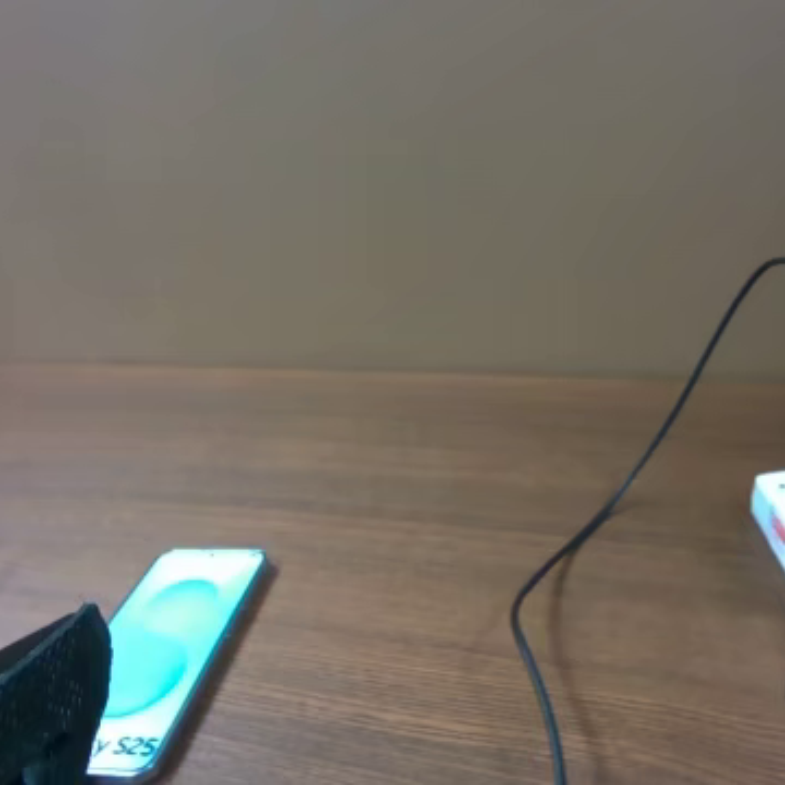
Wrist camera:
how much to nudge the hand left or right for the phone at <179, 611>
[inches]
5.8 in left
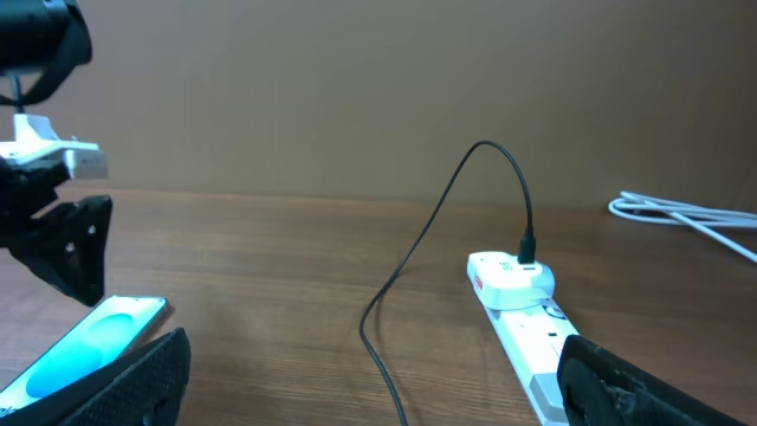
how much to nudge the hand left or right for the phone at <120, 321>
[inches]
9.7 in left
